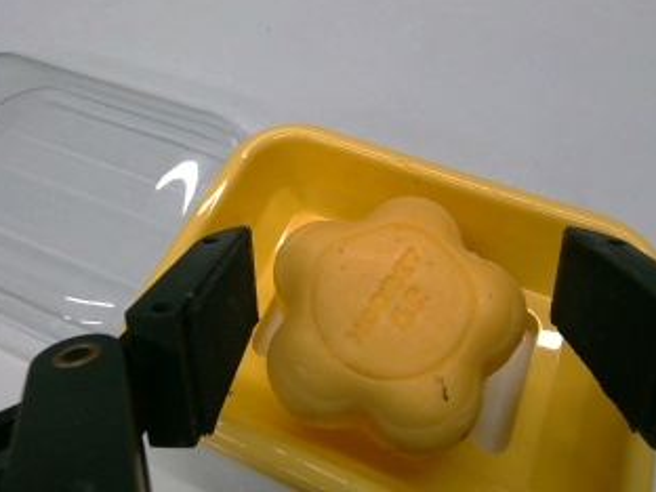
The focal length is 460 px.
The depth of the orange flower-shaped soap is 10.4 cm.
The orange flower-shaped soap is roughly 6.0 cm across.
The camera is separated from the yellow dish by 13.3 cm.
